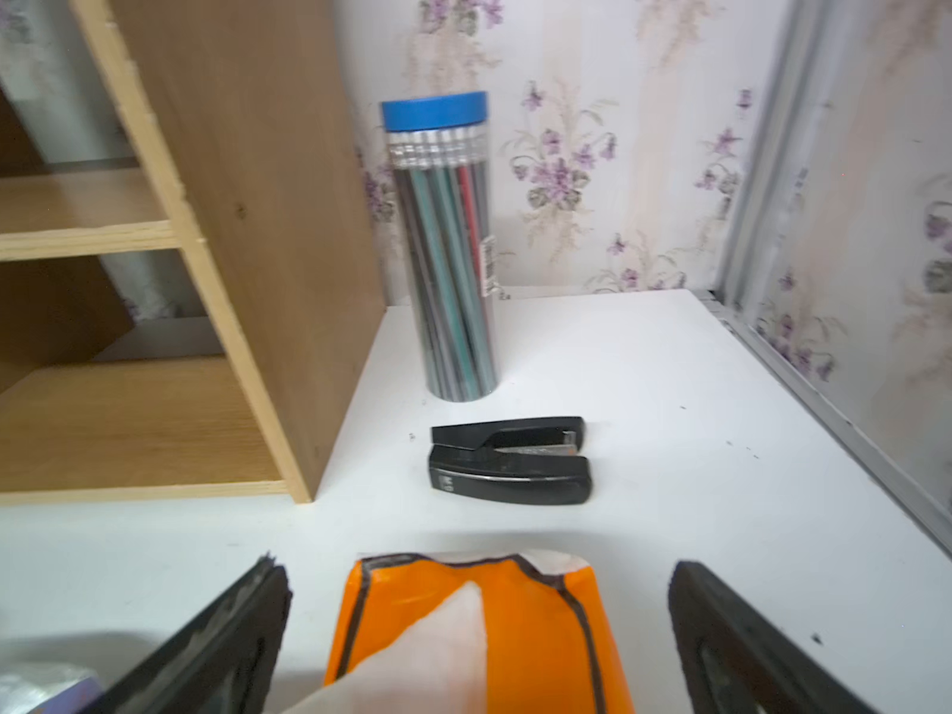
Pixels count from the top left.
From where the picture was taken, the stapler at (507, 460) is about 25.0cm away.
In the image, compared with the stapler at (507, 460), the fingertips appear lower.
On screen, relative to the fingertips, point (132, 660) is lower.
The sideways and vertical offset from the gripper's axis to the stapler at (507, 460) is 2.3cm right and 7.8cm down.
